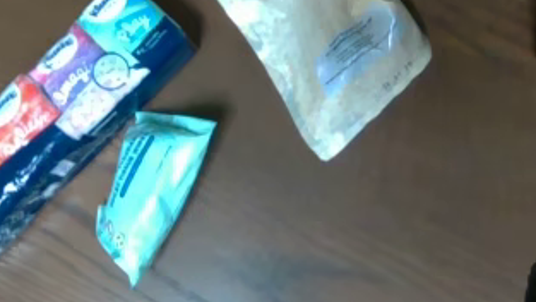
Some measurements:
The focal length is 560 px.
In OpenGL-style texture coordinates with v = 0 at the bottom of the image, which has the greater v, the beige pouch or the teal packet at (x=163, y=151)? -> The beige pouch.
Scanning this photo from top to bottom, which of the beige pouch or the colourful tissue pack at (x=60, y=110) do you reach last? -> The colourful tissue pack.
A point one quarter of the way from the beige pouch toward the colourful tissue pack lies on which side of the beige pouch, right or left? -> Left.
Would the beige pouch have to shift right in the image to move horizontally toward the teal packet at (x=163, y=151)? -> No.
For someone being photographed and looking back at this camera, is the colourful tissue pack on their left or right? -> Right.
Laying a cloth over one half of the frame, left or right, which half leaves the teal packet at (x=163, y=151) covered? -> Left.
